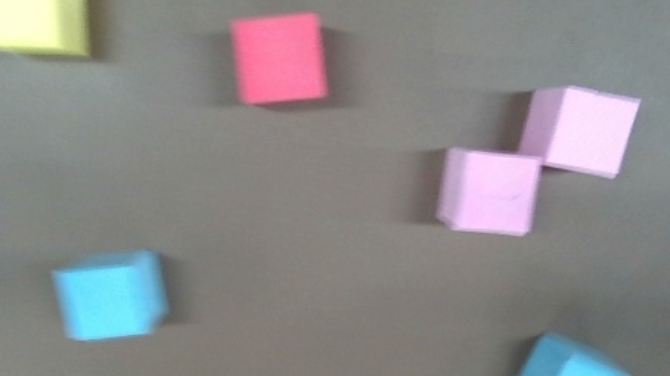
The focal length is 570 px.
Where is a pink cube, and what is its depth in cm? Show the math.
Pixel: (577, 130)
Edge pixels: (527, 119), (627, 139)
Size in pixels = sqrt((627 - 527)^2 + (139 - 119)^2) = 102 px
True size: about 8.0 cm
Depth = focal length * true size / size in pixels = 570 * 8.0 / 102 = 44.7 cm
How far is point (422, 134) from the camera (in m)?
0.50
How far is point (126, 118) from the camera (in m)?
0.49
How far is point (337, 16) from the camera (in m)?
0.47
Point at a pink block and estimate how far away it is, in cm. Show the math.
Pixel: (279, 49)
Edge pixels: (236, 63), (323, 54)
Size in pixels = sqrt((323 - 236)^2 + (63 - 54)^2) = 87 px
True size: about 6.5 cm
Depth = focal length * true size / size in pixels = 570 * 6.5 / 87 = 42.6 cm
